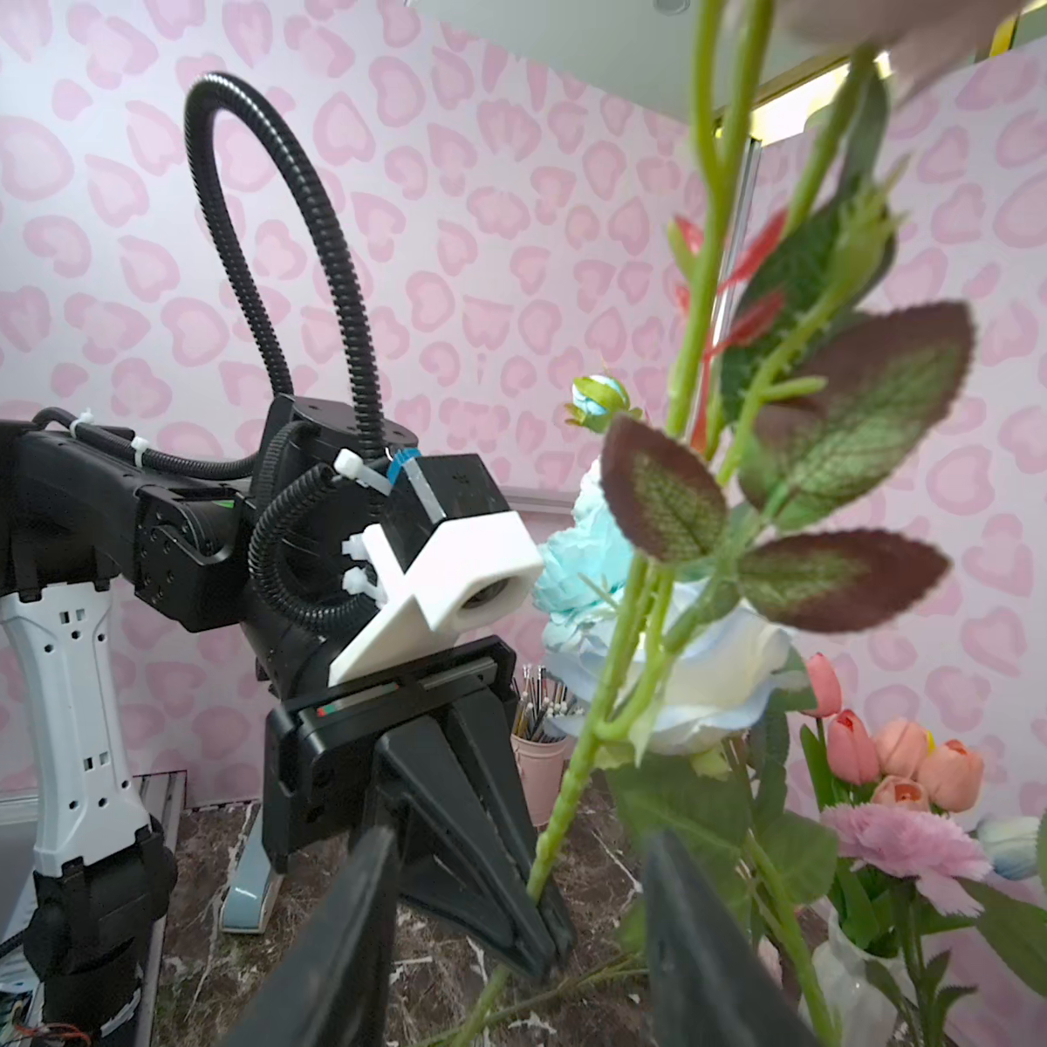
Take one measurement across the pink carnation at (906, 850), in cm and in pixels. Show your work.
Actual size: about 3.3 cm
Edges: (893, 875), (928, 813)
Apparent size = sqrt((928 - 893)^2 + (875 - 813)^2) = 71 px
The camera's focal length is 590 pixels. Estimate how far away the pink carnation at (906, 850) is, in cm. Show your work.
Depth = focal length * actual size / apparent size = 590 * 3.3 / 71 = 27.4 cm
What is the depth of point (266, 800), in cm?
20.0
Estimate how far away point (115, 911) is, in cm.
44.4
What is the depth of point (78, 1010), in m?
0.449
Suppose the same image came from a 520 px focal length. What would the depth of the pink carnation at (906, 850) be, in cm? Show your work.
Depth = focal length * actual size / apparent size = 520 * 3.3 / 71 = 24.2 cm
